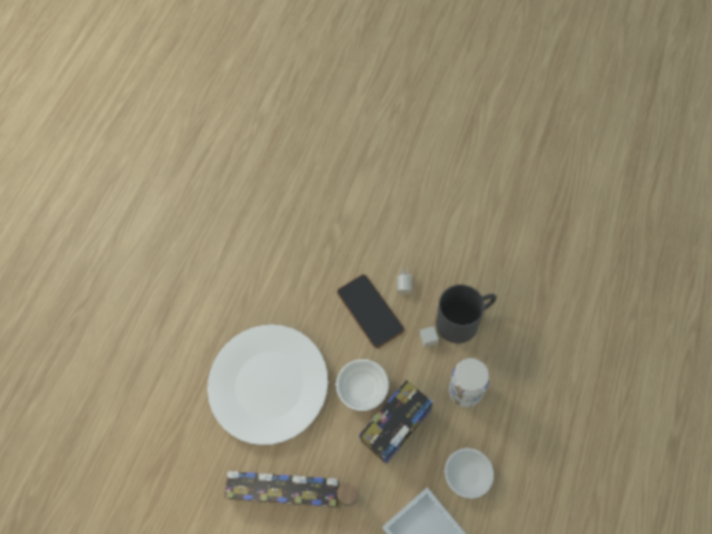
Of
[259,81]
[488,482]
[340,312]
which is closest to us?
[488,482]

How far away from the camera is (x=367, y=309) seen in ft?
4.331

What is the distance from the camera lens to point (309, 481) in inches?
45.39

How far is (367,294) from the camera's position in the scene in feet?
4.377

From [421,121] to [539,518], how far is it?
88.5 centimetres

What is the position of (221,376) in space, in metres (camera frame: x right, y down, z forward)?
(-0.268, 0.220, 1.272)

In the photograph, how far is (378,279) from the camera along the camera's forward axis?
1.356 m

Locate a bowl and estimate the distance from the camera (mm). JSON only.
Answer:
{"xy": [469, 472], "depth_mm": 1180}

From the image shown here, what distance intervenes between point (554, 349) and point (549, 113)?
22.47 inches

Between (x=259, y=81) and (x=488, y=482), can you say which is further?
(x=259, y=81)

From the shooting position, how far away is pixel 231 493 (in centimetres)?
115.1

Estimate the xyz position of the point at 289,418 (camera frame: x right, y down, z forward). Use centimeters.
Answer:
(-12.9, 29.2, 123.6)

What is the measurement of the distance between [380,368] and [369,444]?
156mm

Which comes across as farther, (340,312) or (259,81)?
(259,81)

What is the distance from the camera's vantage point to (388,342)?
1.294 m

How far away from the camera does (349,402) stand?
123.2cm

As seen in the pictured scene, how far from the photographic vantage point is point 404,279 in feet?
4.328

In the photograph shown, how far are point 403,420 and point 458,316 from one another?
0.261 m

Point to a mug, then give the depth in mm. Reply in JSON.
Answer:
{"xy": [461, 312], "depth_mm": 1310}
